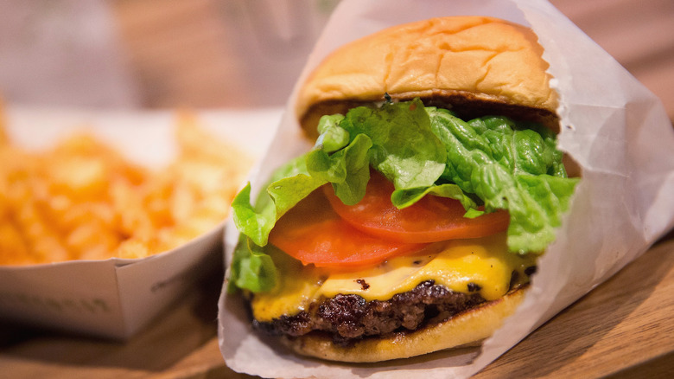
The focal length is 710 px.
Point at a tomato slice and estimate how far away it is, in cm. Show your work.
Pixel: (413, 217)
Edge pixels: (330, 203), (506, 228)
Span in the image = √((506 − 330)² + (228 − 203)²) = 178 px
Actual span ≈ 6.2 cm
Depth = focal length × actual span / span in the image = 710 × 6.2 / 178 = 24.7 cm
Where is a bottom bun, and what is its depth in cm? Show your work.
Pixel: (415, 339)
Edge pixels: (285, 344), (513, 311)
Span in the image = √((513 − 285)² + (344 − 311)²) = 230 px
Actual span ≈ 8.0 cm
Depth = focal length × actual span / span in the image = 710 × 8.0 / 230 = 24.7 cm
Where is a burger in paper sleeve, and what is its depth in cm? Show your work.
Pixel: (409, 195)
Edge pixels: (292, 349), (530, 32)
Span in the image = √((530 − 292)² + (349 − 32)²) = 396 px
Actual span ≈ 13.8 cm
Depth = focal length × actual span / span in the image = 710 × 13.8 / 396 = 24.7 cm
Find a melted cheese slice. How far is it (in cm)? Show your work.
Pixel: (397, 275)
Edge pixels: (254, 296), (534, 257)
Span in the image = √((534 − 254)² + (296 − 257)²) = 283 px
Actual span ≈ 9.7 cm
Depth = focal length × actual span / span in the image = 710 × 9.7 / 283 = 24.3 cm
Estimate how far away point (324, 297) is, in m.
0.250
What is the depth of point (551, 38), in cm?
23.9
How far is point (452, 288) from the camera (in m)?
0.232
